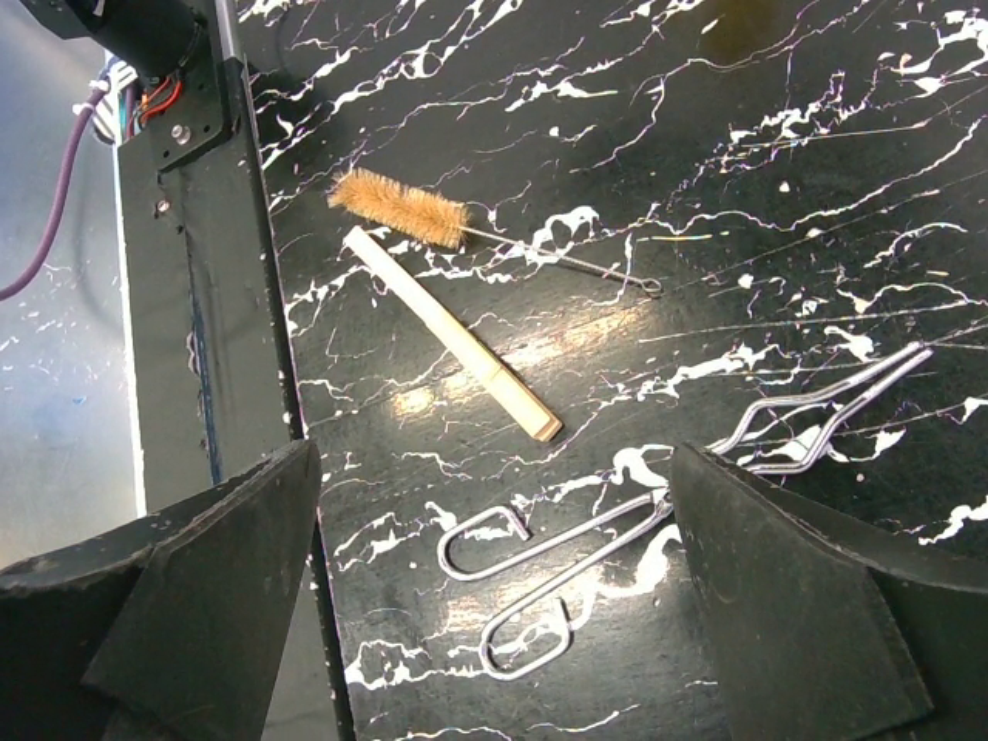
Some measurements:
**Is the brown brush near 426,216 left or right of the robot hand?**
The brown brush near 426,216? left.

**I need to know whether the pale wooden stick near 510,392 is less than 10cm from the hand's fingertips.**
No.

